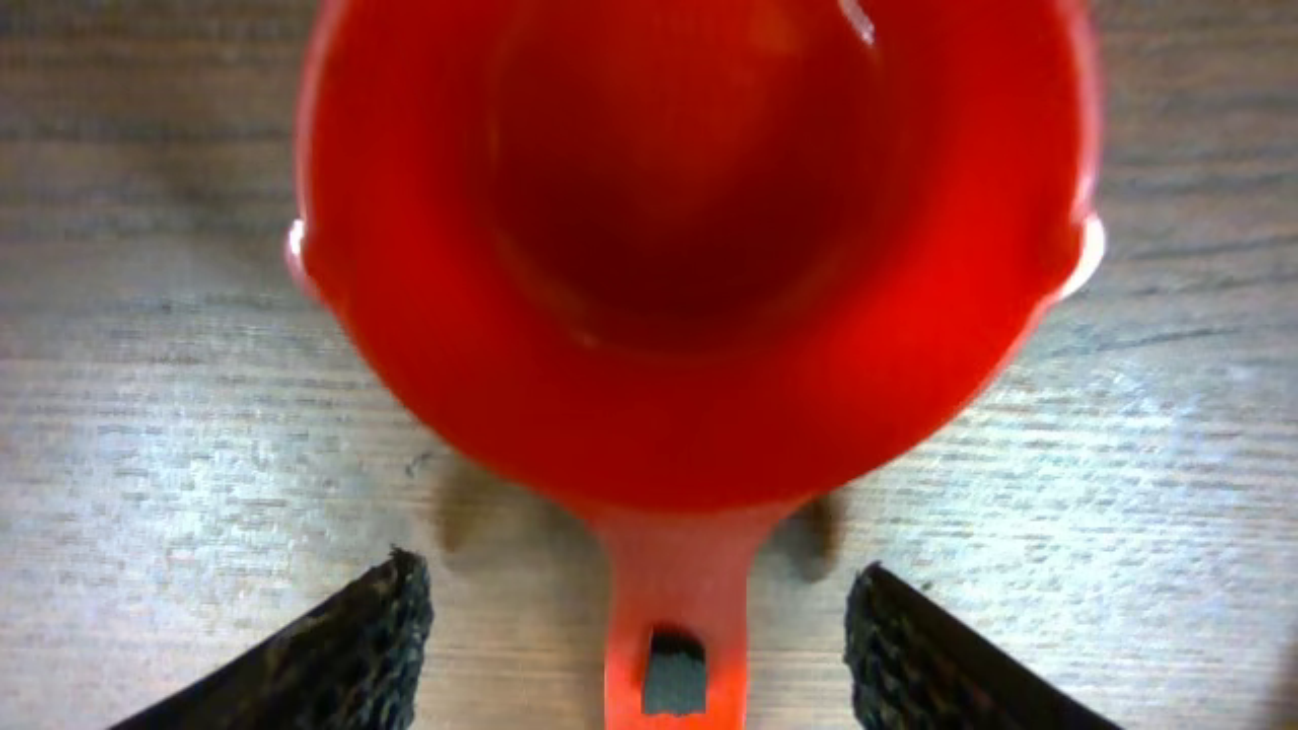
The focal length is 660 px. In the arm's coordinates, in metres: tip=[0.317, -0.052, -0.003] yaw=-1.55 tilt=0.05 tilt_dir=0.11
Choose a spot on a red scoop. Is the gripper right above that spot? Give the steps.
Red scoop: pixel (700, 232)
Going straight down, the gripper lands at: (644, 599)
Gap right in the picture ≈ 0.006 m
Gap up in the picture ≈ 0.053 m
Picture right, in the arm's axes = (cos(yaw), sin(yaw)) = (cos(-1.55), sin(-1.55)) = (0.021, -1.000)
Picture up, in the arm's axes = (-sin(yaw), cos(yaw)) = (1.000, 0.021)
Move = gap right × picture right + gap up × picture up = 0.006 × (0.021, -1.000) + 0.053 × (1.000, 0.021) = (0.053, -0.005) m
Goal = tip + move = (0.317, -0.052) + (0.053, -0.005) = (0.370, -0.057) m
Length of the move = √(0.053² + (-0.005)²) = 0.053 m
Lined up (within 0.02 m)? 0.053 ≥ 0.02, so no
